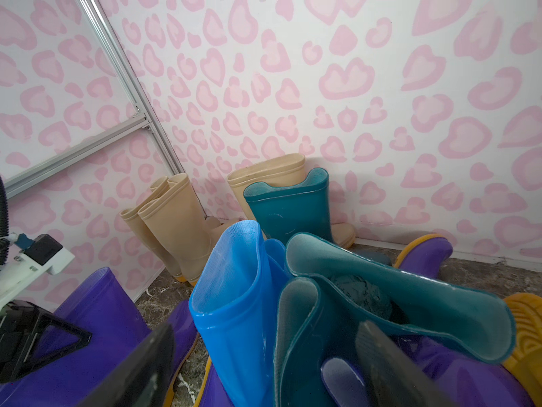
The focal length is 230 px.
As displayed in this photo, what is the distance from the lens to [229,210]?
84.3cm

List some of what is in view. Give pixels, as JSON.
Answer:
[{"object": "tipped teal boot", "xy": [398, 292]}]

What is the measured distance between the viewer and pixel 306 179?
397mm

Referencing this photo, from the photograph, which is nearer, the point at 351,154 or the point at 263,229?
the point at 263,229

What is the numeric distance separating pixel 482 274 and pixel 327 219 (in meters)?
0.34

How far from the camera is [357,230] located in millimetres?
633

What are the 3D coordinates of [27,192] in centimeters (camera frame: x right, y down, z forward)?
(-56.1, -2.4, 50.2)

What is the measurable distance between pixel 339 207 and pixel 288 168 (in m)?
0.23

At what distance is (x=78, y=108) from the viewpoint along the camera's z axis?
0.57 m

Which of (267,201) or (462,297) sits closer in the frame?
(462,297)

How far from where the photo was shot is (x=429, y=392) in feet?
0.20

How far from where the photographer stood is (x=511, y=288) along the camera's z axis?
1.436ft

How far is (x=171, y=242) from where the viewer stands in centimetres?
53.8

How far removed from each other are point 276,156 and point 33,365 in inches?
21.53

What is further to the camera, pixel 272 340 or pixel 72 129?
pixel 72 129

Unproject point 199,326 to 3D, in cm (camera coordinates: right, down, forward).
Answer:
(-5.2, 8.3, 16.3)

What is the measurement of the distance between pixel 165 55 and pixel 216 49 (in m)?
0.16

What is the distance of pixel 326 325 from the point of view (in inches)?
8.60
